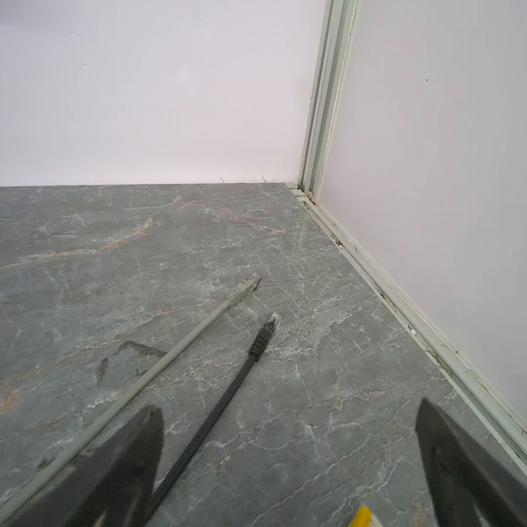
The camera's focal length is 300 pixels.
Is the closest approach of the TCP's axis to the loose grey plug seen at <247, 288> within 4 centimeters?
No.
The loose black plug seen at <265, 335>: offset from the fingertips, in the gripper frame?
Left: 1.8 centimeters, then down: 7.4 centimeters, then forward: 12.4 centimeters.
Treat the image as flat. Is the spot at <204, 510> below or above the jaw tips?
Below.
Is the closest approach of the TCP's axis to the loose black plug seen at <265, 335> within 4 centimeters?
No.
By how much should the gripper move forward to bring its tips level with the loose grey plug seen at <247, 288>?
Around 17.6 centimeters.
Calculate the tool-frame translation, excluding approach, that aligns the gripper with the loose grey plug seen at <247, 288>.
Left: 3.8 centimeters, then down: 6.7 centimeters.
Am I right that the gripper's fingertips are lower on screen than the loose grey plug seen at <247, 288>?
Yes.
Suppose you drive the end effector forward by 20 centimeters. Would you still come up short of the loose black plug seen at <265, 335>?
No.
